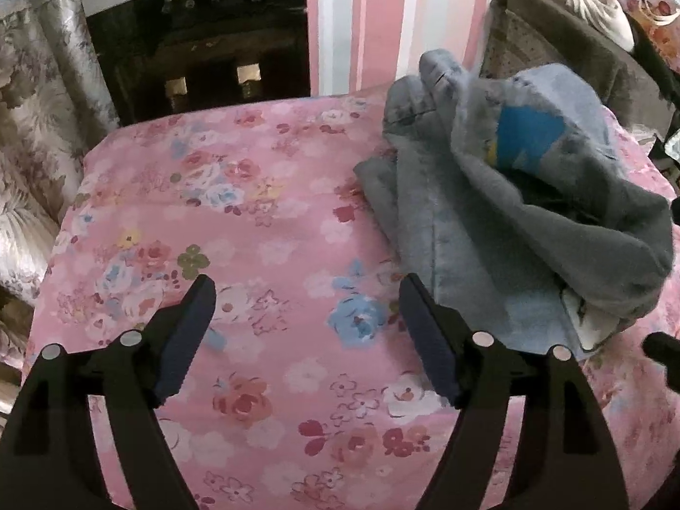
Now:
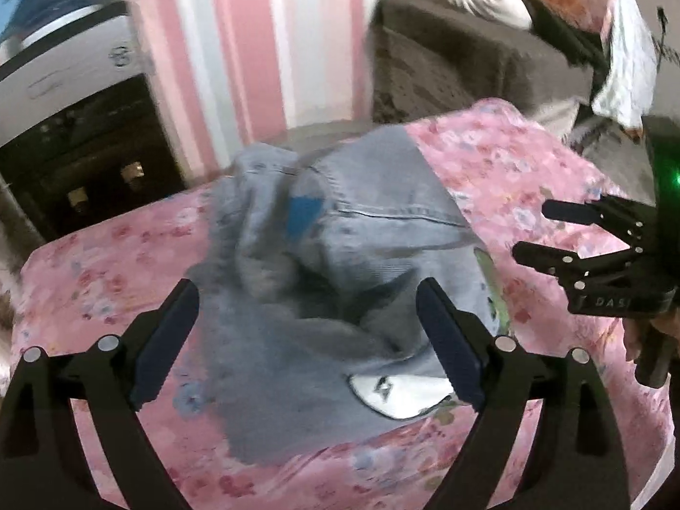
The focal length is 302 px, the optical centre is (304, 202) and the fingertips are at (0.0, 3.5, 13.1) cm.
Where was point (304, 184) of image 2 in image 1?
[519, 94]
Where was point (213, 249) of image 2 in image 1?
[393, 148]
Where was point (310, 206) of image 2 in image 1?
[541, 118]
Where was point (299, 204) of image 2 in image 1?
[521, 114]
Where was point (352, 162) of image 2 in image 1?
[547, 87]
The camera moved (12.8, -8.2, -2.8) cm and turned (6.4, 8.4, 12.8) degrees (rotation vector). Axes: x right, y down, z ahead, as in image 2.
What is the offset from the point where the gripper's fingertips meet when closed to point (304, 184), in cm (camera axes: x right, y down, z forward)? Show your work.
Same point in image 1: (519, 94)
Lens distortion: too large to triangulate
Depth by eye ≈ 23.1 cm
Right of the camera = (x - centre x) * depth / focal length = (304 - 304) * 23.1 / 302 = 0.0 cm
Down from the camera = (y - centre y) * depth / focal length = (184 - 202) * 23.1 / 302 = -1.4 cm
From the fingertips = (right, down, depth) - fingertips = (0.0, -1.4, 23.1) - (0.0, 3.5, 13.1) = (0.0, -4.9, 10.0) cm
Between the fingers? no
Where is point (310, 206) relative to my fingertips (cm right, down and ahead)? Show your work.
Same point in image 1: (541, 118)
Lens distortion: too large to triangulate
Depth by eye ≈ 21.4 cm
Right of the camera = (x - centre x) * depth / focal length = (310 - 304) * 21.4 / 302 = 0.4 cm
Down from the camera = (y - centre y) * depth / focal length = (206 - 202) * 21.4 / 302 = 0.3 cm
From the fingertips = (right, down, depth) - fingertips = (0.4, 0.3, 21.4) - (0.0, 3.5, 13.1) = (0.4, -3.2, 8.3) cm
Between the fingers? no
